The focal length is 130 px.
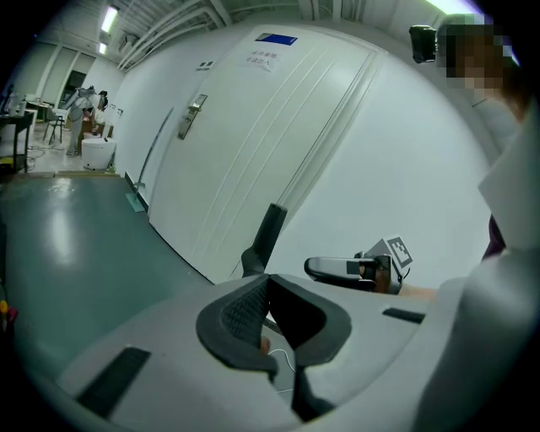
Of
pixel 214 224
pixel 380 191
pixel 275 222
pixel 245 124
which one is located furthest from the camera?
pixel 214 224

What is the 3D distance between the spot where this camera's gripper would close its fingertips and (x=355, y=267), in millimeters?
113

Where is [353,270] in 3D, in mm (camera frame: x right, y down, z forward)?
(109, 73, 143)

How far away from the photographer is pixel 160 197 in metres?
0.80

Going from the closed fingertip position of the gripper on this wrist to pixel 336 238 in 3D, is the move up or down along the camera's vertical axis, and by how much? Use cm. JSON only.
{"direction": "down", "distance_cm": 6.2}

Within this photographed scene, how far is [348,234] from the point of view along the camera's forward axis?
0.57 metres

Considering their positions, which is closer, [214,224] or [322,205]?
[322,205]

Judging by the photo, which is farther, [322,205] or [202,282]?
[202,282]

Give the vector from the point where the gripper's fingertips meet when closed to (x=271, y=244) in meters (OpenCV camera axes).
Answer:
(-0.005, 0.007, 0.152)

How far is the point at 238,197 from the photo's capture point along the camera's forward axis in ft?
2.20

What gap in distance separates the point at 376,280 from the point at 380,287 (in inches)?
0.57

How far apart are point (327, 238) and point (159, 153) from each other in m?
1.37

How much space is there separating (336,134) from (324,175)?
0.22m

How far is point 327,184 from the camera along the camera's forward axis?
566 millimetres

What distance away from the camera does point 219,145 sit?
646 millimetres

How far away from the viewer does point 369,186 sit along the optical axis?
1.700 feet

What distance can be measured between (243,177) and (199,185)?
0.30 meters

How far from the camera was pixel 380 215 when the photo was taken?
0.52 meters

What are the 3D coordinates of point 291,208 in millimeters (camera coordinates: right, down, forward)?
(106, -32, 620)

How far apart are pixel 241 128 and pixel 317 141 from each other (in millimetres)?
406

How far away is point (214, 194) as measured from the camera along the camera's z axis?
0.70m

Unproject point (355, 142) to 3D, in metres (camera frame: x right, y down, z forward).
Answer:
(0.418, -0.358, 0.503)

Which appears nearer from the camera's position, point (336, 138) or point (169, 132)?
point (336, 138)

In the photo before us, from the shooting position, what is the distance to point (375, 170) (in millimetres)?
500

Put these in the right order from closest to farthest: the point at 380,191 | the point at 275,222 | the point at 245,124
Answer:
the point at 275,222, the point at 380,191, the point at 245,124

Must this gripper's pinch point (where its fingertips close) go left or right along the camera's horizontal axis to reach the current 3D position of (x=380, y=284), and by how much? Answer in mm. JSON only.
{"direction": "right", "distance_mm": 151}

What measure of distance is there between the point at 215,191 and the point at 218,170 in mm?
121
